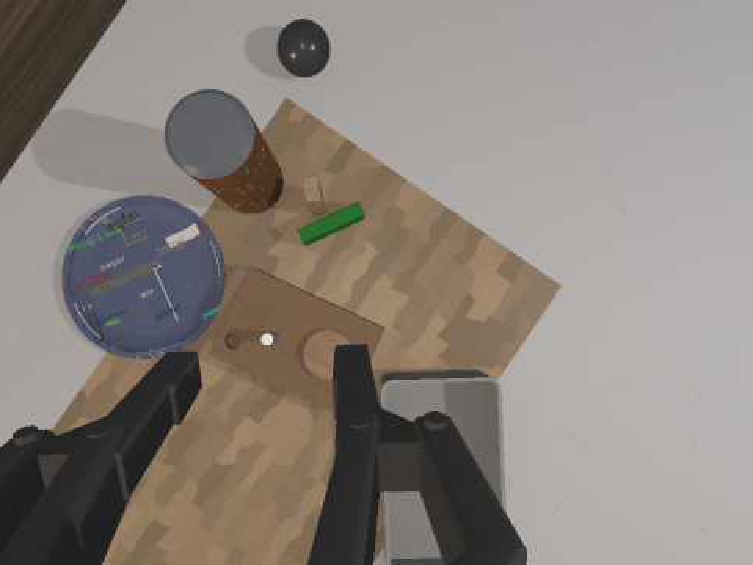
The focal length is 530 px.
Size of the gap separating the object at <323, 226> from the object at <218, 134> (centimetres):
3.1
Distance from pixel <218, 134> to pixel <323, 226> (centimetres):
12.6
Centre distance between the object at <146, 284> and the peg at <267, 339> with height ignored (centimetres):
11.8
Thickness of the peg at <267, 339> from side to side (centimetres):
0.9
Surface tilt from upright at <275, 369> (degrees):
90
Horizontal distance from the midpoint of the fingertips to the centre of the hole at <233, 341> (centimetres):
6.9
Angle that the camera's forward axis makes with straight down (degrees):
3
